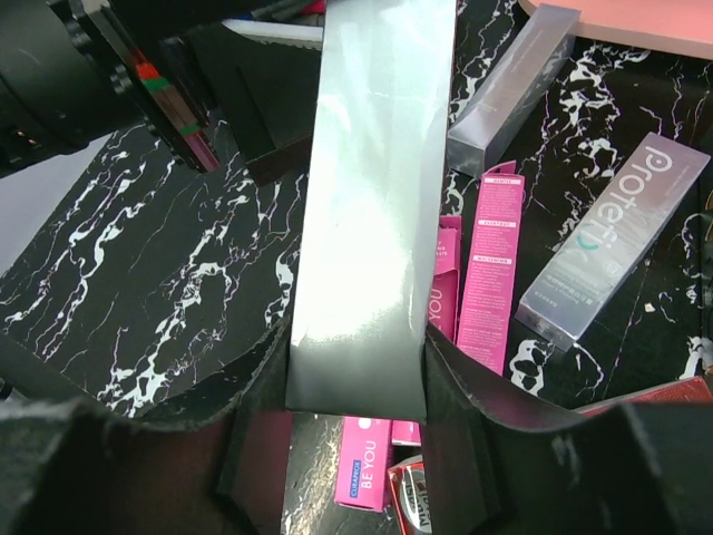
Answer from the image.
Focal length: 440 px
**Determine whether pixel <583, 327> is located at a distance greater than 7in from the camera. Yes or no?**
Yes.

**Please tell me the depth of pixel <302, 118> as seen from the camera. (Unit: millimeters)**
182mm.

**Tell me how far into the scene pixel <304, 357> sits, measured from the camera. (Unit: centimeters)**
11.8cm.

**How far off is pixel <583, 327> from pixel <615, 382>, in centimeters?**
5.3cm.

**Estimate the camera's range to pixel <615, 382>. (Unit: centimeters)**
29.7cm.

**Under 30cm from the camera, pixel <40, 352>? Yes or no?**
No.

